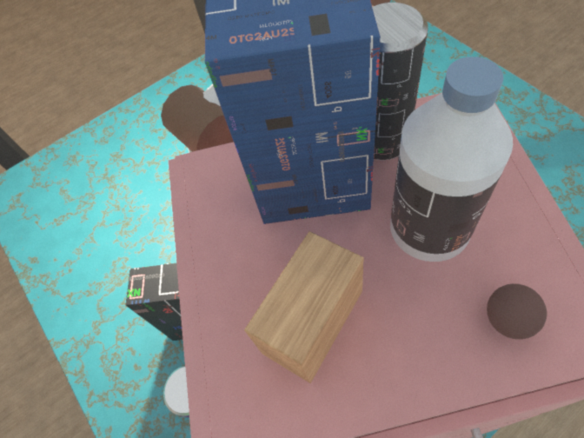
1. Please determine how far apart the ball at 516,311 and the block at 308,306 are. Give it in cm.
They're about 14.5 centimetres apart.
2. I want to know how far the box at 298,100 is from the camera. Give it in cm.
27.9 centimetres, roughly.
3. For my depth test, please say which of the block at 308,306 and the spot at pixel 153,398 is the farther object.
The spot at pixel 153,398 is the farther one.
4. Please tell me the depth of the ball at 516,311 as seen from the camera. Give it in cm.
That's 30.5 centimetres.
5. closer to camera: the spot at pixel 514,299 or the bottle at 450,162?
The bottle at 450,162 is in front.
